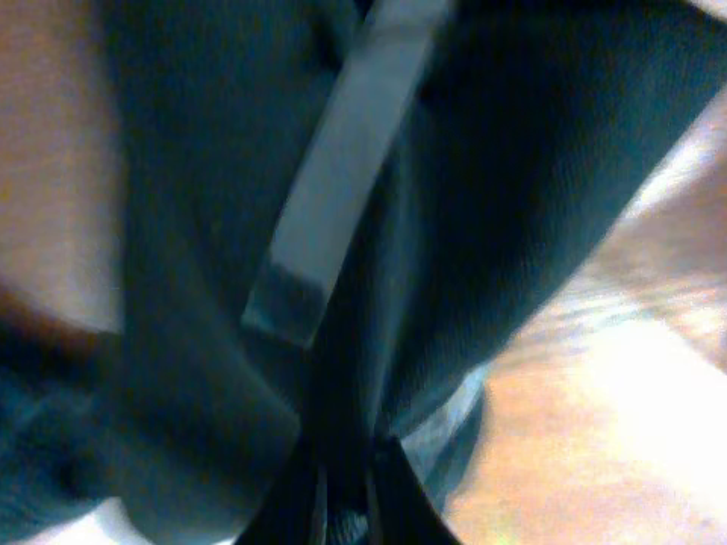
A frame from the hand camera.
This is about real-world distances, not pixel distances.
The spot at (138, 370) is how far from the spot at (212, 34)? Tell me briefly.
About 0.125 m, straight-line.
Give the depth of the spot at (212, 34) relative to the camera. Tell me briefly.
It's about 0.124 m away.
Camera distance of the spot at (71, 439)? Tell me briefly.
The camera is 0.194 m from the spot at (71, 439).
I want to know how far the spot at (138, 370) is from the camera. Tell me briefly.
Estimated at 0.185 m.
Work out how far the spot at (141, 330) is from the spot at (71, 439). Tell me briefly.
I'd say 0.062 m.
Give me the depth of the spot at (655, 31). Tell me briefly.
It's about 0.130 m away.
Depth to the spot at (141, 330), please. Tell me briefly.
Approximately 0.177 m.
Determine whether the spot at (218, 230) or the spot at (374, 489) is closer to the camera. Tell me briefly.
The spot at (374, 489) sits closer.
